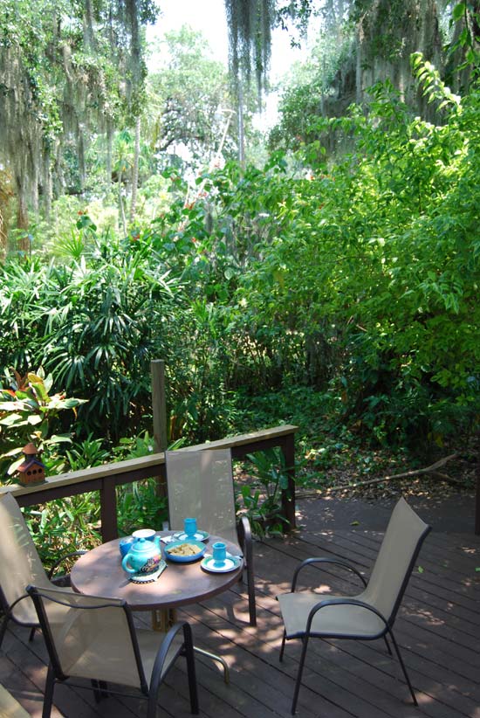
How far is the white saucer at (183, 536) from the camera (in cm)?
305.1
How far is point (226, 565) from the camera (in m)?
2.729
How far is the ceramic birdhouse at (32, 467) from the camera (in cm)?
319.3
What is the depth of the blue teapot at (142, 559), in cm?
265.4
